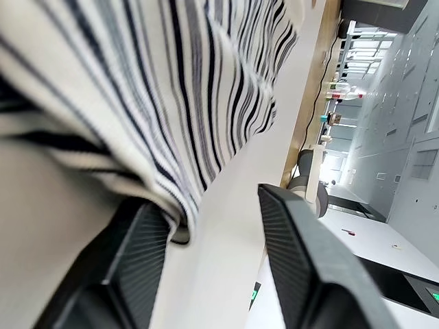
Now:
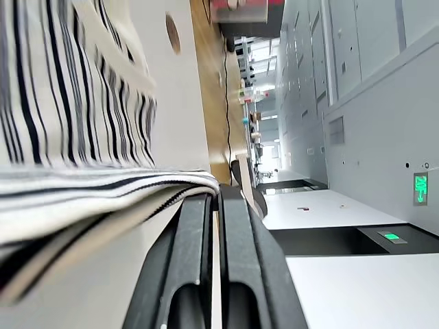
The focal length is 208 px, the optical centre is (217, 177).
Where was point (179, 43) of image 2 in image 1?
[313, 4]
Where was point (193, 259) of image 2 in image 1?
moved
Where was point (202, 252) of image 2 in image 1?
on the gripper
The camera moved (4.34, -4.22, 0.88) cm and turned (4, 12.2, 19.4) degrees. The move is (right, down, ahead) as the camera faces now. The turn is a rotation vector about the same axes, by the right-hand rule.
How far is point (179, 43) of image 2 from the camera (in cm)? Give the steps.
In image 1: (313, 4)
Lens distortion: small
Without the rotation = (313, 4) rotated by (-4, -12.2, -19.4) degrees = (207, 21)
Shift in x = 207 - 179 = 28 px
Pixels from centre = 207 - 217 = -10 px
Depth = (focal length · move right - pixels from centre · move ahead) / shift = (208 · 4.34 - (-10) · 0.88) / 28 = (902.72 - (-8.8)) / 28 = 911.52 / 28 = 32.6 cm
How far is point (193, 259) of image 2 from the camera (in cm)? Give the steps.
In image 1: it moved, so can't triangulate
Estimated depth ≈ 6.0 cm
